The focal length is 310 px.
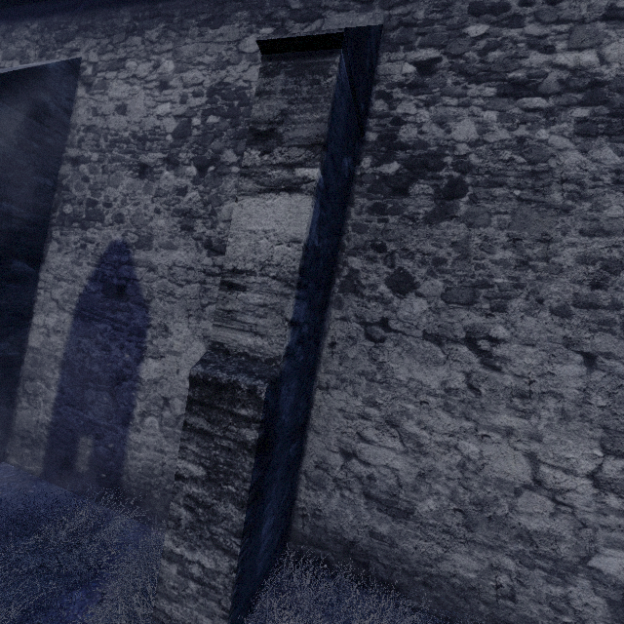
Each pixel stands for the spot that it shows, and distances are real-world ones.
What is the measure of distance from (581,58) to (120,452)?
250 inches

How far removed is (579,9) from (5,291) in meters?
7.07

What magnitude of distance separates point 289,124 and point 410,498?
11.1 feet

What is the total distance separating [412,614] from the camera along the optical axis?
9.42 feet

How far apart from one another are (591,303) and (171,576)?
3.92 meters

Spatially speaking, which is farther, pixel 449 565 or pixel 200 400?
pixel 449 565

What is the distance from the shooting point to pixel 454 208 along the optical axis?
2.98m

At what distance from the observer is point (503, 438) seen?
275 cm

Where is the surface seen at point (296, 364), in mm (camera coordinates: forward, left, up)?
(2609, 126, -436)

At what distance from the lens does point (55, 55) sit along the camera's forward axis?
4.68 metres

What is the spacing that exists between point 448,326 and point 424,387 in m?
0.62

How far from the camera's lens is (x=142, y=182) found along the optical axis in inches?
160

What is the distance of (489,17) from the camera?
3.00 meters

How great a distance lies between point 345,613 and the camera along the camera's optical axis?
2766 millimetres

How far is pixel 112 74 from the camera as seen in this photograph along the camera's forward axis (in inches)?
170

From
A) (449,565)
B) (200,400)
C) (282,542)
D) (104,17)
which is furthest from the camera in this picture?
(104,17)

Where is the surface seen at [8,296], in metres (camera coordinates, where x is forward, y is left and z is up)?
(4.21, 4.10, 0.20)

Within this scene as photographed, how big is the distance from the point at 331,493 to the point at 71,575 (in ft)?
8.05

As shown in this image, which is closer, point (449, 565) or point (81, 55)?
point (449, 565)

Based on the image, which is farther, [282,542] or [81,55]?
[81,55]

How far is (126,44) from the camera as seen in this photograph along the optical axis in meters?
4.29

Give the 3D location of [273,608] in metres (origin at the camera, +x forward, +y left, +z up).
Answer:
(2.63, 0.32, -2.50)

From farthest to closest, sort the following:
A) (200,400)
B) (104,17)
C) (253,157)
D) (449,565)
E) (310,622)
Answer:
(104,17) → (449,565) → (310,622) → (253,157) → (200,400)
